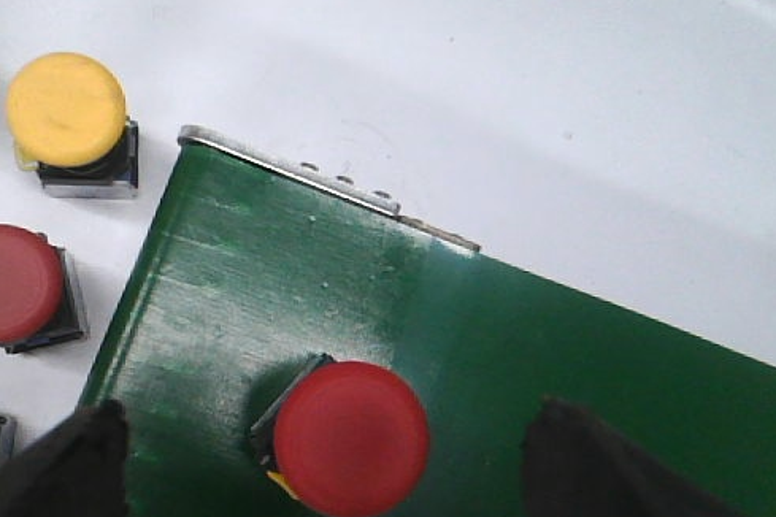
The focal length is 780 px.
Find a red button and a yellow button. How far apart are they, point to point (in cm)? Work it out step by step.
Red button: at (351, 440), depth ≈ 18.9 cm
Yellow button: at (67, 107), depth ≈ 25.5 cm
Gap in the image plane ≈ 13.1 cm
Depth gap = 25.5 − 18.9 = 6.6 cm
Total distance = √(gap in the image plane² + depth gap²) = √(13.1² + 6.6²) = 14.7 cm
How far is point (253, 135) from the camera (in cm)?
34.0
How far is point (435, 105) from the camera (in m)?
0.355
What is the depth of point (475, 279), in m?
0.275
